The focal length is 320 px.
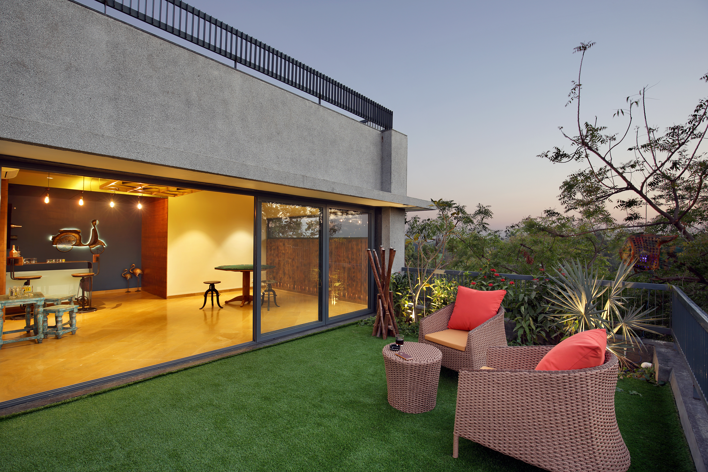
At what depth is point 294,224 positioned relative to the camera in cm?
533

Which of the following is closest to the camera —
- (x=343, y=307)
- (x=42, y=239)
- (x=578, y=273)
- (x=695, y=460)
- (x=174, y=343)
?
(x=695, y=460)

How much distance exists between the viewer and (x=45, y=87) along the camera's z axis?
9.93 ft

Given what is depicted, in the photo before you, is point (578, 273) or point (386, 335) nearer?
point (578, 273)

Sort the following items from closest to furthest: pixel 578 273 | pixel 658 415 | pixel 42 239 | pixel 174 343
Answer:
pixel 658 415 → pixel 578 273 → pixel 174 343 → pixel 42 239

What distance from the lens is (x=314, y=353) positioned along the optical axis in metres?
4.37

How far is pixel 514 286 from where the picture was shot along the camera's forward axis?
4.99m

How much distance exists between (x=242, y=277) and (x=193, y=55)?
5483 millimetres

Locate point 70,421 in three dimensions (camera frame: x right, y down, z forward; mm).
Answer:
(-2378, 1553, 2654)

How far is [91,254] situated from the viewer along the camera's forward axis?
8812mm

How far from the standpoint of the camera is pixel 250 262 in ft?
32.9

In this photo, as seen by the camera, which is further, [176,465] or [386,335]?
[386,335]

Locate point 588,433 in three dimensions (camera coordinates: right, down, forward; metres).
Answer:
(1.35, 1.14, 1.82)

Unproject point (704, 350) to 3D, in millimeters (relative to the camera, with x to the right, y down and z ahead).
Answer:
(2464, 804, 2227)

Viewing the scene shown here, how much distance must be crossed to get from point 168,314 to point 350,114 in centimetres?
574

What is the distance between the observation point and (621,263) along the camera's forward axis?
3.95m

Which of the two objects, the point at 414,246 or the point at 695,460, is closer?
the point at 695,460

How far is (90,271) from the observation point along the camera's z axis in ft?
26.8

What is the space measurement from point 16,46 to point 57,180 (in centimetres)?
635

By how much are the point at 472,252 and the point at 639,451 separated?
11103mm

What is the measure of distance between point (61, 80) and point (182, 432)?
350 cm

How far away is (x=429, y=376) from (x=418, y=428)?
0.43 m

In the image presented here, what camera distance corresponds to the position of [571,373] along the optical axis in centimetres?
187
